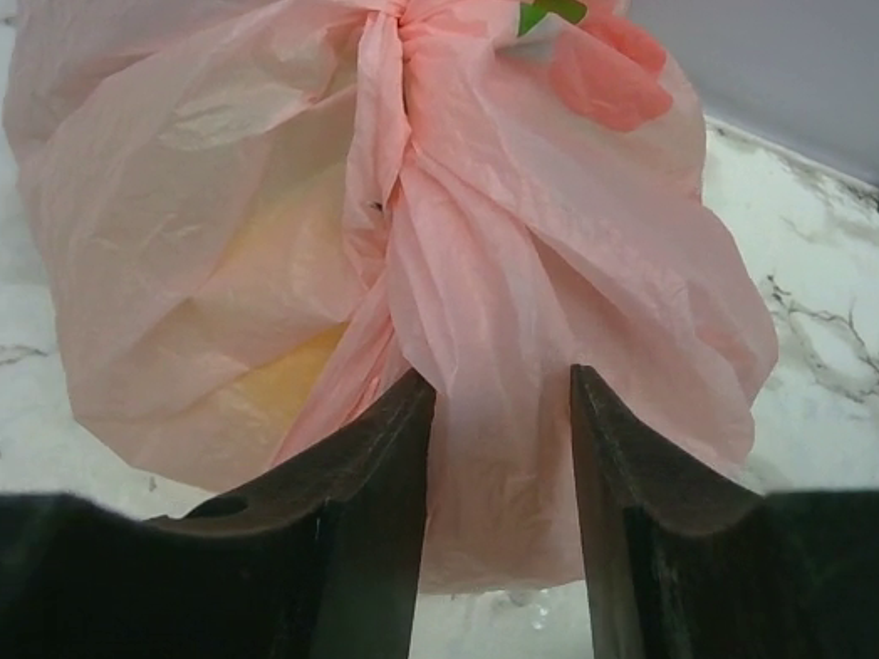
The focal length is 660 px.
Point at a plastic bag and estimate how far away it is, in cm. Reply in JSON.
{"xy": [314, 173], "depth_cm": 15.1}
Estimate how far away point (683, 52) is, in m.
0.33
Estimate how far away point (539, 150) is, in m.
0.14
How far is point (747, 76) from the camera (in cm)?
34.0
